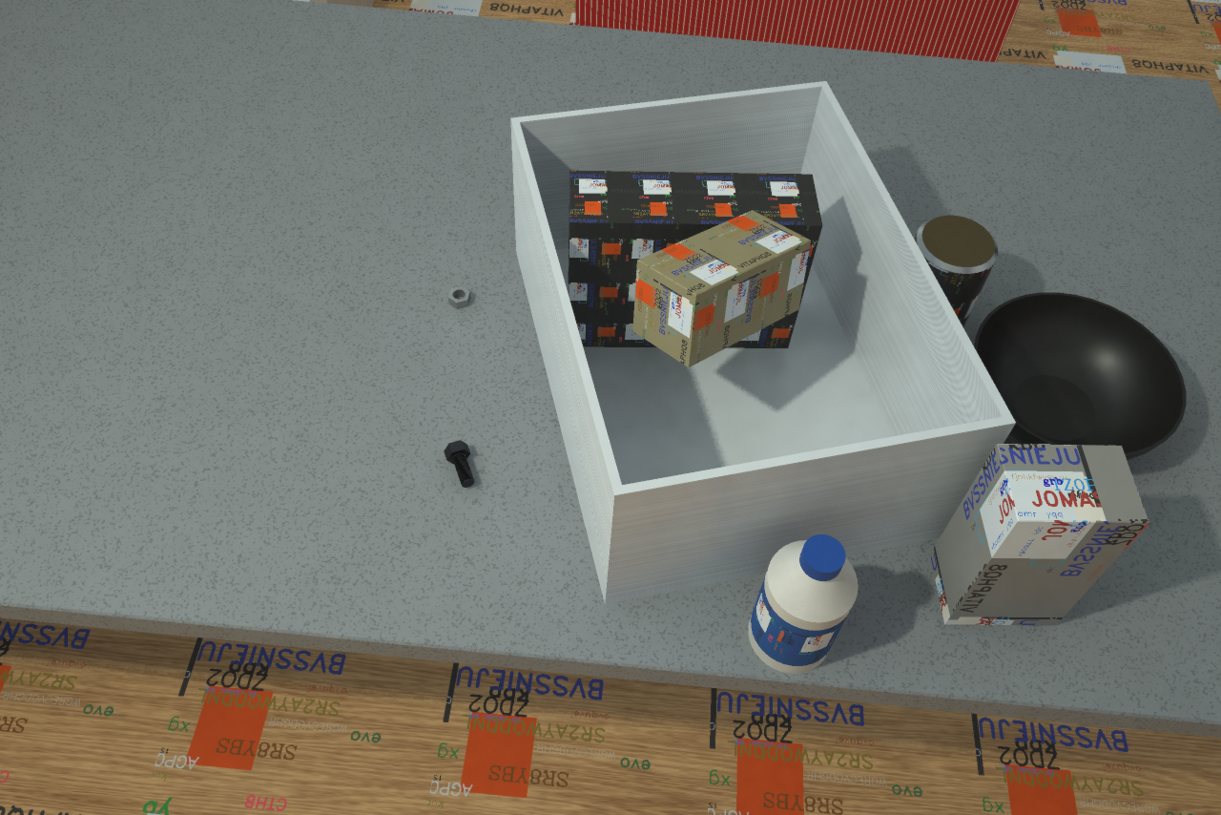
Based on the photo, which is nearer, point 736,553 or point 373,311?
point 736,553

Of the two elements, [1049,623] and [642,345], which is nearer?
[1049,623]

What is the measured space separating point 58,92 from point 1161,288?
121.9 cm

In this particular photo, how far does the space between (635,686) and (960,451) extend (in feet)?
2.792

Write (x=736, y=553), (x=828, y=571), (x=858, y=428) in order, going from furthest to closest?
1. (x=858, y=428)
2. (x=736, y=553)
3. (x=828, y=571)

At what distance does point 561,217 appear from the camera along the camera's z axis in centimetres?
104.6

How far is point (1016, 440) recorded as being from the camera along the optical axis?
96.8 centimetres

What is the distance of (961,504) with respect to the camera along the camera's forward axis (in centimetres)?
82.5

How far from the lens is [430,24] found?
4.266 ft

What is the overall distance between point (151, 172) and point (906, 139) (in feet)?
2.737

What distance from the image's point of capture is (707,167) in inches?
40.84

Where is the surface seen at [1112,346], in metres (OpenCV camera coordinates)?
(0.474, -0.057, 0.998)

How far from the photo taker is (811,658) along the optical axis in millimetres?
805

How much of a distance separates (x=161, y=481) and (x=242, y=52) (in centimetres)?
59.9

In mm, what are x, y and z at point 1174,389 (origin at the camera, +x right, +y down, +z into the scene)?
(504, -16, 944)

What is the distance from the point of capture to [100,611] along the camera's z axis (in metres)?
0.834

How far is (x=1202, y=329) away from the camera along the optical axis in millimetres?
1058
